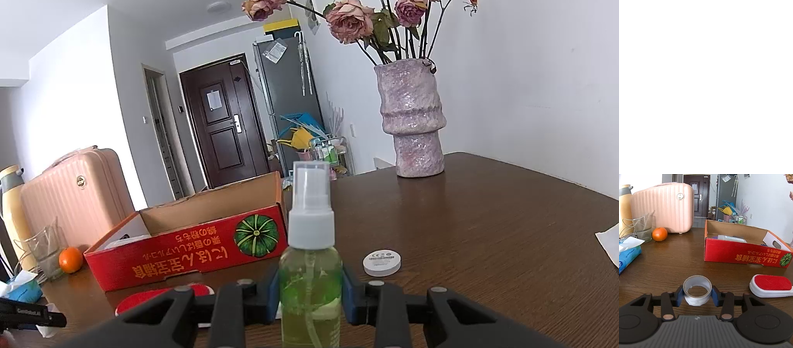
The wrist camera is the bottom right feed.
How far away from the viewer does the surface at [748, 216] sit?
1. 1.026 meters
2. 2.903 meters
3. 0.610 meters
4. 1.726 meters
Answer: 4
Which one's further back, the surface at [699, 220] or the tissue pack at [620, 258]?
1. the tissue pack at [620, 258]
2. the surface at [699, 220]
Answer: 2
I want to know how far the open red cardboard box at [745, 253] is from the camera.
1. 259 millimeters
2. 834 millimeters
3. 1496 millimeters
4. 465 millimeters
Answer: 1
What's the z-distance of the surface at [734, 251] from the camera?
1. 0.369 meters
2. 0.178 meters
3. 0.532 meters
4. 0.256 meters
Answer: 4
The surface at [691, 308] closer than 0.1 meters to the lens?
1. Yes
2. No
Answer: 2
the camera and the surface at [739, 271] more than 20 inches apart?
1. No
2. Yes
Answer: 1
